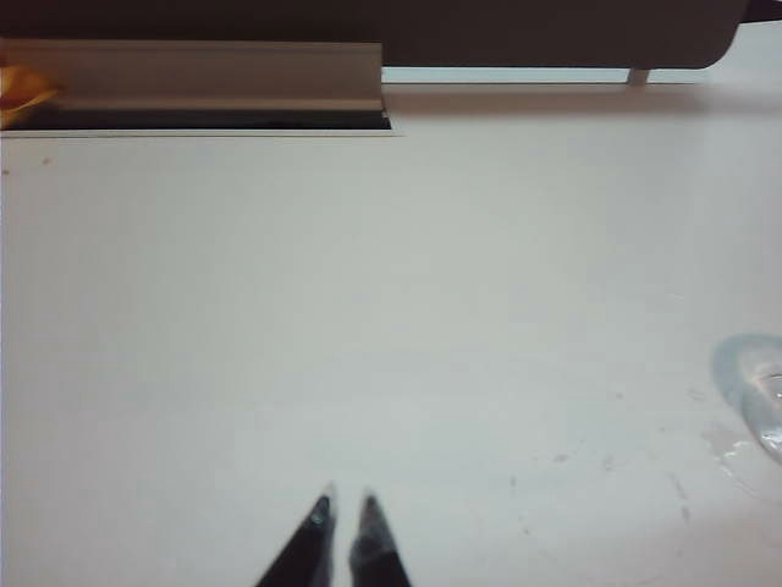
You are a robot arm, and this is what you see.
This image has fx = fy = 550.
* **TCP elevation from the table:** 11.4 cm
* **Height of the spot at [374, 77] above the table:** 1.6 cm
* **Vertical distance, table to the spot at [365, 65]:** 2.8 cm
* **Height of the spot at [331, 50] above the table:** 4.3 cm
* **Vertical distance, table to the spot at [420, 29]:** 5.7 cm
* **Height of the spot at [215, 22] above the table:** 6.0 cm
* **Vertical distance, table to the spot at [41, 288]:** 0.0 cm
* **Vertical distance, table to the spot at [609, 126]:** 0.0 cm
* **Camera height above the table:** 20.3 cm
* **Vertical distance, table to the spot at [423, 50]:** 3.5 cm
